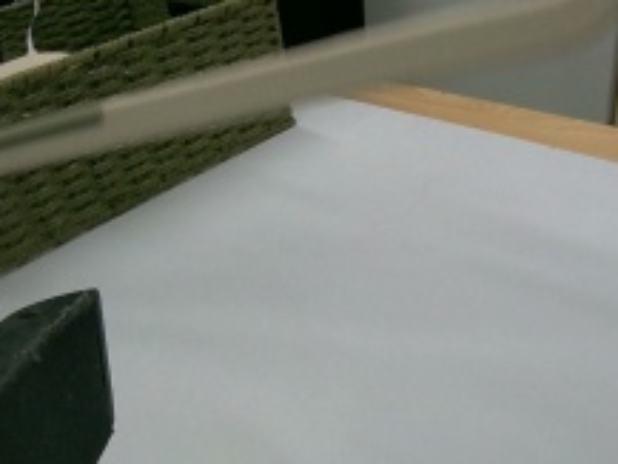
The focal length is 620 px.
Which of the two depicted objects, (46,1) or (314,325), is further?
(46,1)

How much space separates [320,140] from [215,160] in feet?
0.300

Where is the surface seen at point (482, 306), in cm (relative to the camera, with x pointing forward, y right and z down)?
(33.3, 9.5, 4.1)

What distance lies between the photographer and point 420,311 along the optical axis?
0.338 meters

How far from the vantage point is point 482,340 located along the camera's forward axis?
31.1 cm

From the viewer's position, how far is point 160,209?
483 millimetres

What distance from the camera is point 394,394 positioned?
0.291 m

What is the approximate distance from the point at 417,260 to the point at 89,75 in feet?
0.842

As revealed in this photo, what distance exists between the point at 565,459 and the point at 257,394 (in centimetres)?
14.5

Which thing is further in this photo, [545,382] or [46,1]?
[46,1]

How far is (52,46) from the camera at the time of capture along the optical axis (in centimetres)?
65.8

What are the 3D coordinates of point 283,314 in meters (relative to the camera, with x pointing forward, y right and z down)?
(0.354, -0.014, 0.048)

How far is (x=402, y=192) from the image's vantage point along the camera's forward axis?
1.472 ft

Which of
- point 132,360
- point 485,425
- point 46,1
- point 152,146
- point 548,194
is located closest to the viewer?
point 485,425

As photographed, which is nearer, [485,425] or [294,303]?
[485,425]

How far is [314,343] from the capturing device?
1.084ft

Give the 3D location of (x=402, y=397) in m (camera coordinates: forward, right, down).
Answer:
(0.289, 0.045, 0.079)

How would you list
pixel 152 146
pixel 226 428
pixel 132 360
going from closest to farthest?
pixel 226 428 < pixel 132 360 < pixel 152 146

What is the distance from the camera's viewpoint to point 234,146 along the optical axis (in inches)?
21.12

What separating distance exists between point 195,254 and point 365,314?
0.138 meters

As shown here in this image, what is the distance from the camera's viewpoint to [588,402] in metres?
0.267

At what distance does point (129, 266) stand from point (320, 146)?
0.644 ft
